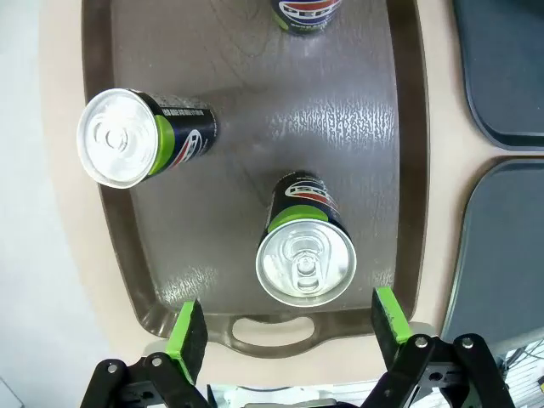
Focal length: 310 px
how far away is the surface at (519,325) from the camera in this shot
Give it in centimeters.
30.3
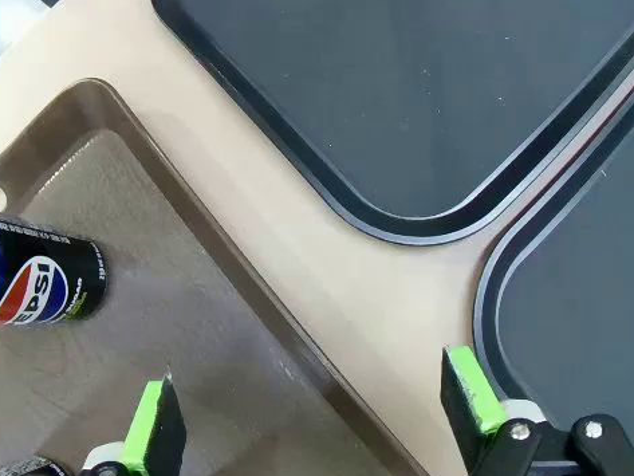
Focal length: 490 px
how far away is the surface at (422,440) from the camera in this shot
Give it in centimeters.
23.2
